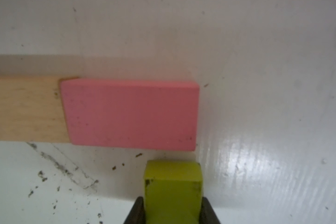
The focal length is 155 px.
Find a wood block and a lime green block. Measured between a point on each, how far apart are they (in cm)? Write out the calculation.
Wood block: pixel (6, 109), depth ≈ 7.2 cm
Lime green block: pixel (173, 183), depth ≈ 7.5 cm
Difference in the image plane ≈ 8.5 cm
Depth difference = 7.5 - 7.2 = 0.3 cm
Distance = √(difference in the image plane² + depth difference²) = √(8.5² + 0.3²) = 8.5 cm
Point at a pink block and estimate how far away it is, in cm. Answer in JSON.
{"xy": [131, 115], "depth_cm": 6.8}
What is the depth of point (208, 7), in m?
0.066
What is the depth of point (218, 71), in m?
0.074
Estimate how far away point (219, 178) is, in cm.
9.2
